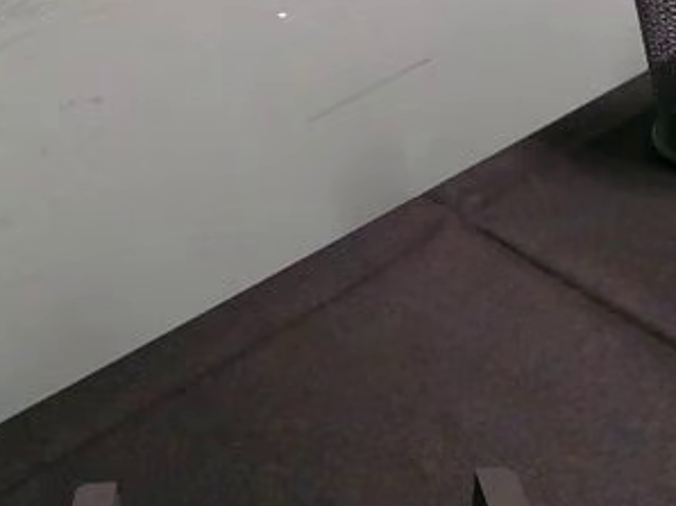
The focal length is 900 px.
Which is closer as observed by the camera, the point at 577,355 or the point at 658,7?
the point at 577,355

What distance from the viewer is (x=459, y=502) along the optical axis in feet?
0.998

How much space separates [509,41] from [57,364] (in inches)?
18.29

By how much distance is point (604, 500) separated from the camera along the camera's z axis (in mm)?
288

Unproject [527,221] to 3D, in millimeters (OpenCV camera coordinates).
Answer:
(86, -15, 420)

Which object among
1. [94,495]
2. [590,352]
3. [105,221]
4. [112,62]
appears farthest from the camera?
[105,221]

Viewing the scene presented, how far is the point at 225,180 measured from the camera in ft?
2.353

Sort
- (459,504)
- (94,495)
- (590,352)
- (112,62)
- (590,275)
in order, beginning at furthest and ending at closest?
(112,62), (590,275), (590,352), (459,504), (94,495)

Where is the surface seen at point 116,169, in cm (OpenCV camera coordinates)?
(-17.1, -6.5, 67.8)

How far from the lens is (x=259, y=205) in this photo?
2.420 ft

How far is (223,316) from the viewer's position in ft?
1.442

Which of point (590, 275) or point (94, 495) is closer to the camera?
point (94, 495)

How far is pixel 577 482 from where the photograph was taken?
0.296 meters

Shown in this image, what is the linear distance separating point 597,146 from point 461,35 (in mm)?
321

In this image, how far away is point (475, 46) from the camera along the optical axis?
0.754 metres

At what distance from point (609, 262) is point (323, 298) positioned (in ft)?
0.418

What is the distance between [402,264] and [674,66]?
0.147 meters

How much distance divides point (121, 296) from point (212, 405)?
1.179 ft

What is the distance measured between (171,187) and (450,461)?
0.436 metres

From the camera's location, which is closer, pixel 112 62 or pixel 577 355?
pixel 577 355

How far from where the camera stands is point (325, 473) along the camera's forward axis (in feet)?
1.096

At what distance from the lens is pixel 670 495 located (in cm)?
28.1

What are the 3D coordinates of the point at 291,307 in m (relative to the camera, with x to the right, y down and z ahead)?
(-0.022, 0.025, 0.426)
